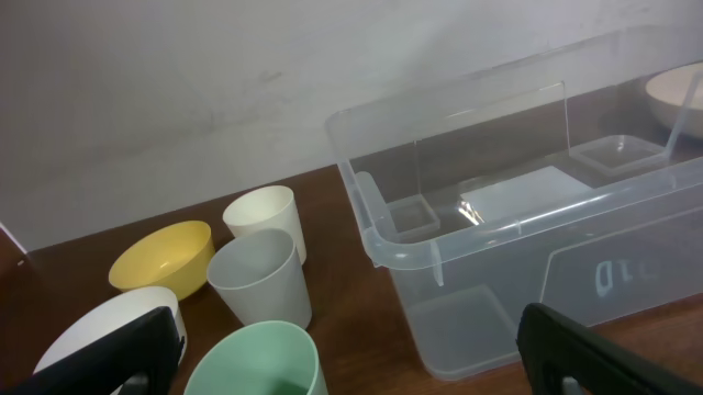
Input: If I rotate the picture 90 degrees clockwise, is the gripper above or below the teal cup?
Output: below
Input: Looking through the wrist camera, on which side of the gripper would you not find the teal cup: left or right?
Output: right
